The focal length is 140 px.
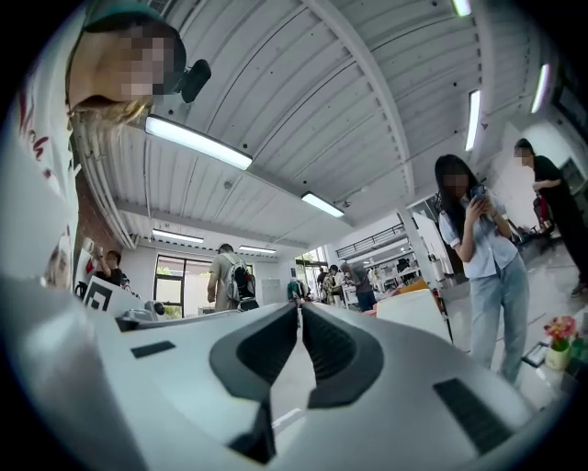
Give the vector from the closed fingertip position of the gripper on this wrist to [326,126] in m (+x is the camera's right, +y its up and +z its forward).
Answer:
(0.377, 1.468, 1.421)

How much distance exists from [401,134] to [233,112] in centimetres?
221.5

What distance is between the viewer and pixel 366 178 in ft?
8.230

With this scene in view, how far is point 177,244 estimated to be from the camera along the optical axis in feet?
12.262

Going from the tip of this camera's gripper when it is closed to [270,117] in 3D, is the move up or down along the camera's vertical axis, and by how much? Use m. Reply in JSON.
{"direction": "up", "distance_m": 1.436}

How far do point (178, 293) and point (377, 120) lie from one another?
6399 millimetres

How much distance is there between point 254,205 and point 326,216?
188.8cm

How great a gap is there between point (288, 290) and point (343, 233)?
10.677ft

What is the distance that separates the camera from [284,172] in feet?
7.064

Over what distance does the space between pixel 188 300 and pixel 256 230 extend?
3.313m

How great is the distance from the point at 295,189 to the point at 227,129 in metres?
1.470

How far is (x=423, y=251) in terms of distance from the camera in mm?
2485

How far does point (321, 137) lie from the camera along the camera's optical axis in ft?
5.496

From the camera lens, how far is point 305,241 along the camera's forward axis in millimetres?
5026

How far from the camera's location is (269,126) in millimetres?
1437

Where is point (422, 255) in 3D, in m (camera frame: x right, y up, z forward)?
(2.777, -0.479, 2.464)

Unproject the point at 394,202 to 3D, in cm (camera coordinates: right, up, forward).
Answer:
(265.4, 85.9, 331.3)

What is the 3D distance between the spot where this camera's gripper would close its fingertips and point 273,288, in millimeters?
5500

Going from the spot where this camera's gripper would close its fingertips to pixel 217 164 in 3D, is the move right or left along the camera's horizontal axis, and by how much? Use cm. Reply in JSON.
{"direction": "left", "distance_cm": 120.1}

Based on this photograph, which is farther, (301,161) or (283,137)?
(301,161)

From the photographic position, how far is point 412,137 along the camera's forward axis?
1.624 metres

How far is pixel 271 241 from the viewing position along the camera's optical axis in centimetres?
419.9

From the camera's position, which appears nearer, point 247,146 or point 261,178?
point 247,146

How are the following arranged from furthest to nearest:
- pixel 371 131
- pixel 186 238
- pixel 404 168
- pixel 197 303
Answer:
pixel 197 303 → pixel 186 238 → pixel 404 168 → pixel 371 131

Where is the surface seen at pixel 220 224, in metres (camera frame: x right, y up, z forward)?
(-1.954, 0.248, 3.158)

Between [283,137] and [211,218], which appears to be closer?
[283,137]

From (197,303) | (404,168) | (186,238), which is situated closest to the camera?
(404,168)
